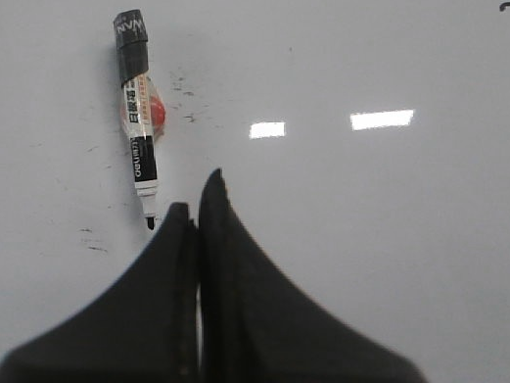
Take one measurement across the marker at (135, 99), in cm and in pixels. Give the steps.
Physical size: about 13.5 cm
Endpoints: (128, 11), (146, 220)
Size in the image = sqrt((146 - 128)^2 + (220 - 11)^2) = 210 px
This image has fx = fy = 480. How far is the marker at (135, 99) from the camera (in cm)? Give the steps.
Distance = focal length * physical size / size in the image = 480 * 13.5 / 210 = 30.9 cm
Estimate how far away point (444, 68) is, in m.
0.323
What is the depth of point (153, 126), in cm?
31.0
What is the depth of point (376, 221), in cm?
31.8
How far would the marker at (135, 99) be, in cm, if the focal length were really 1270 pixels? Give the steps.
Distance = focal length * physical size / size in the image = 1270 * 13.5 / 210 = 81.6 cm
